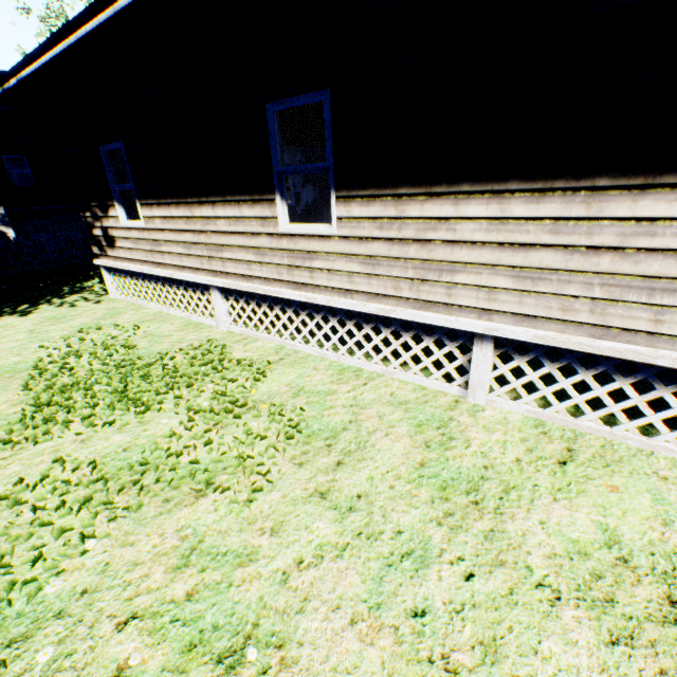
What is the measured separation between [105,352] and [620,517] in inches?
291

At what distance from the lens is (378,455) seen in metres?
3.47

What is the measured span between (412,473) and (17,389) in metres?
5.82

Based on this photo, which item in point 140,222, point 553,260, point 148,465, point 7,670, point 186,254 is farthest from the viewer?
point 140,222

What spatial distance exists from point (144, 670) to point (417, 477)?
2315 millimetres

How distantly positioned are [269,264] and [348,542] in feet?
13.5

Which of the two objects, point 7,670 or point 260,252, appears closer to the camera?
point 7,670

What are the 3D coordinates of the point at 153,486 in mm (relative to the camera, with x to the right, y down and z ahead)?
(-1766, 1412, 3238)

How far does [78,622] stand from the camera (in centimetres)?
221

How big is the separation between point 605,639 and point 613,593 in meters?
0.33

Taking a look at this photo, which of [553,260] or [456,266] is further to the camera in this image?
[456,266]

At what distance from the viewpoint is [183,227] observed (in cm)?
643

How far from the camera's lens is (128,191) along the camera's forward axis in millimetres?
9391

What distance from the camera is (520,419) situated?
3.88 metres

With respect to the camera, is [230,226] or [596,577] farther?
[230,226]

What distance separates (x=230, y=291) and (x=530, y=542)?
579cm

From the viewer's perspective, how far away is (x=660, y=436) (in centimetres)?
328

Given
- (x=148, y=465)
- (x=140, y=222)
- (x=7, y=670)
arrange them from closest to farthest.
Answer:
(x=7, y=670) → (x=148, y=465) → (x=140, y=222)

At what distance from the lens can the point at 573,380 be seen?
3543mm

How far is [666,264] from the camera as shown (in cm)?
277

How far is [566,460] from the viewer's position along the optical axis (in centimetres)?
329

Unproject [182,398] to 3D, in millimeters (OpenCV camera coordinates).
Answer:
(-2121, 812, 4602)

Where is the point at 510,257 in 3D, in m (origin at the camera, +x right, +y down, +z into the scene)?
(1.73, -0.81, 3.41)
